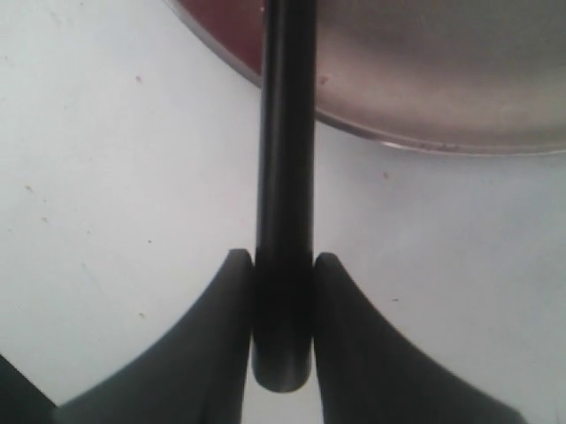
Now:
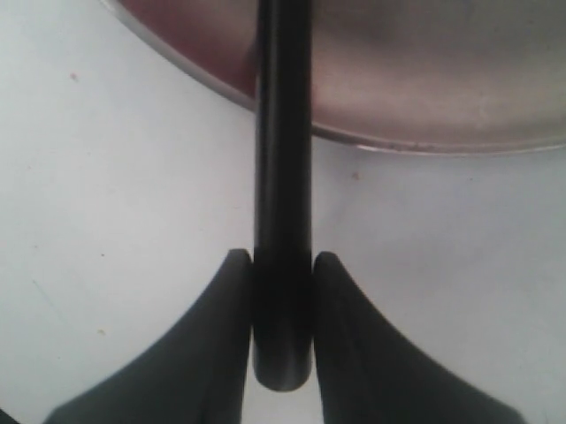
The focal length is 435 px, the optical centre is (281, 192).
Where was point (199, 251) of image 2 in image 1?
[239, 240]
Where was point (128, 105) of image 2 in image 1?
[184, 105]
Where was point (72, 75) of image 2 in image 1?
[136, 77]
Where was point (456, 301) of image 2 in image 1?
[476, 294]
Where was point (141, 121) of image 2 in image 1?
[195, 119]
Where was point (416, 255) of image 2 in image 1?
[439, 249]
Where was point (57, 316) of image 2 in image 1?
[103, 298]
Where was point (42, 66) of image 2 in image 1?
[110, 68]
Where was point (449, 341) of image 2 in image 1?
[469, 332]
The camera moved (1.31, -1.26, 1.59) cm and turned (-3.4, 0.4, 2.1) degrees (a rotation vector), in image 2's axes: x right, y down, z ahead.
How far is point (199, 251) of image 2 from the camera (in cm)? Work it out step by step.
Match in image 1: (239, 240)
Lens distortion: small
Without the rotation = (239, 240) rotated by (3.4, -0.4, -2.1) degrees = (237, 216)
Disparity in x = 237 - 199 = 38 px
Pixels from centre = 237 - 281 = -44 px
Depth = (focal length · move right - pixels from centre · move ahead) / disparity = (435 · 1.31 - (-44) · 1.59) / 38 = (569.85 - (-69.96)) / 38 = 639.81 / 38 = 16.8 cm
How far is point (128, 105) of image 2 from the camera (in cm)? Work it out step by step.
Match in image 1: (184, 105)
Lens distortion: small
Without the rotation = (184, 105) rotated by (3.4, -0.4, -2.1) degrees = (176, 81)
Disparity in x = 176 - 128 = 48 px
Pixels from centre = 176 - 281 = -105 px
Depth = (focal length · move right - pixels from centre · move ahead) / disparity = (435 · 1.31 - (-105) · 1.59) / 48 = (569.85 - (-166.95)) / 48 = 736.8 / 48 = 15.3 cm
